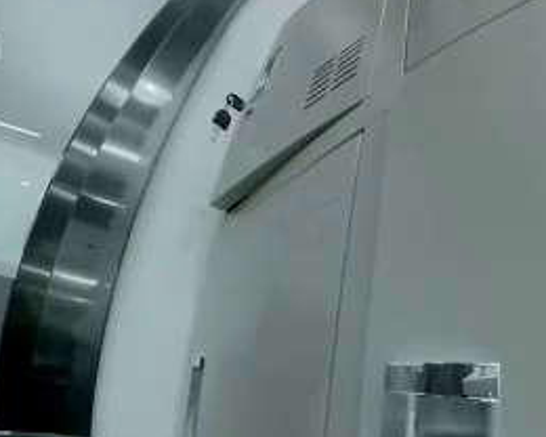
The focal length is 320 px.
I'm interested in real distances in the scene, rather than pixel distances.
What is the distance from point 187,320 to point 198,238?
11.2 cm

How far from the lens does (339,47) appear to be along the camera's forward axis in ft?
1.05

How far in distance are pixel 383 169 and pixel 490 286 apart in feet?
0.32

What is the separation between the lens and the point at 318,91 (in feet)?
1.01

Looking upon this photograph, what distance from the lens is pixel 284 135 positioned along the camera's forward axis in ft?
1.07

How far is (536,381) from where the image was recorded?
5.8 cm

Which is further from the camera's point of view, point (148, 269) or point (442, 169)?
point (148, 269)

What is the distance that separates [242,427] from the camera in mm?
194

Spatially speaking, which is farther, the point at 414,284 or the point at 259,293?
the point at 259,293

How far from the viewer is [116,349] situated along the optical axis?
1.203 feet

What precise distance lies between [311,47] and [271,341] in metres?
0.35

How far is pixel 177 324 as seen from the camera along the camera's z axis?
0.41 metres

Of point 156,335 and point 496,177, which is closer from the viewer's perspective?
point 496,177

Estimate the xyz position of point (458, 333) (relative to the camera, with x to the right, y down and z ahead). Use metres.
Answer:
(0.061, 0.037, 0.089)

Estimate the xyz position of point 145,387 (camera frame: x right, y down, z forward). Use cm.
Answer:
(-16.5, 19.0, 36.1)

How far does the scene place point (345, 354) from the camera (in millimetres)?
134

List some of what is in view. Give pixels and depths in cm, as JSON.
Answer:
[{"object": "handle", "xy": [442, 402], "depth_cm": 8.7}]

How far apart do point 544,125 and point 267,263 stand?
203 millimetres
